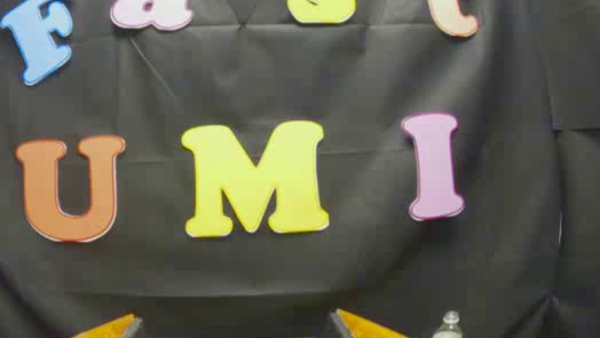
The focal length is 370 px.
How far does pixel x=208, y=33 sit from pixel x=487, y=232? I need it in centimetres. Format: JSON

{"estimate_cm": 96.8}

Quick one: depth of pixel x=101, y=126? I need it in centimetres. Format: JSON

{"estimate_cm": 84.1}

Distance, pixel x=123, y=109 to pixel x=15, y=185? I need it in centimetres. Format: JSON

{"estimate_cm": 39.7}

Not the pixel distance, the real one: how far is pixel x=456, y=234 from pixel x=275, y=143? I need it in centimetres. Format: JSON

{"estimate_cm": 55.6}

